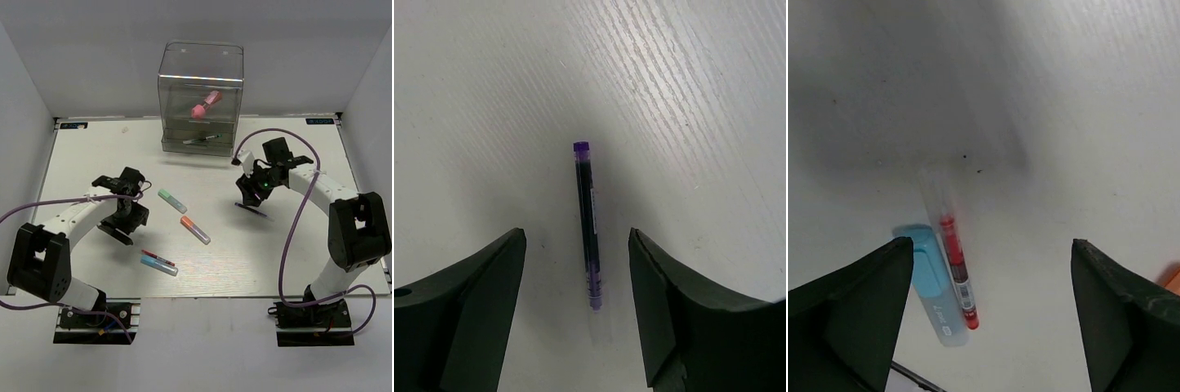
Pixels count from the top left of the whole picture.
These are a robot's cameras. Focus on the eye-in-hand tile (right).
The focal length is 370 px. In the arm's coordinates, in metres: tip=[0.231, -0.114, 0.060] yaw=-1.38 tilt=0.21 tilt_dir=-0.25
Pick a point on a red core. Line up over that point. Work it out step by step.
Red core: pixel (956, 271)
Spot straight below the gripper: (984, 176)
Offset right in the picture ≈ -0.020 m
Offset up in the picture ≈ -0.067 m
Picture right, in the arm's axes = (cos(yaw), sin(yaw)) = (cos(-1.38), sin(-1.38)) = (0.190, -0.982)
Picture up, in the arm's axes = (-sin(yaw), cos(yaw)) = (0.982, 0.190)
Move = offset right · picture right + offset up · picture up = -0.020 · (0.190, -0.982) + (-0.067) · (0.982, 0.190) = (-0.070, 0.007) m
Goal = tip + move = (0.231, -0.114) + (-0.070, 0.007) = (0.161, -0.107) m
Distance to move = √((-0.070)² + 0.007²) = 0.070 m
Already lined up (within 0.02 m)? 0.070 ≥ 0.02, so no
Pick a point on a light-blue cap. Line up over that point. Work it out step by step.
Light-blue cap: pixel (931, 285)
Spot straight below the gripper: (984, 176)
Offset right in the picture ≈ -0.035 m
Offset up in the picture ≈ -0.072 m
Picture right, in the arm's axes = (cos(yaw), sin(yaw)) = (cos(-1.38), sin(-1.38)) = (0.190, -0.982)
Picture up, in the arm's axes = (-sin(yaw), cos(yaw)) = (0.982, 0.190)
Move = offset right · picture right + offset up · picture up = -0.035 · (0.190, -0.982) + (-0.072) · (0.982, 0.190) = (-0.077, 0.021) m
Goal = tip + move = (0.231, -0.114) + (-0.077, 0.021) = (0.154, -0.093) m
Distance to move = √((-0.077)² + 0.021²) = 0.080 m
Already lined up (within 0.02 m)? 0.080 ≥ 0.02, so no
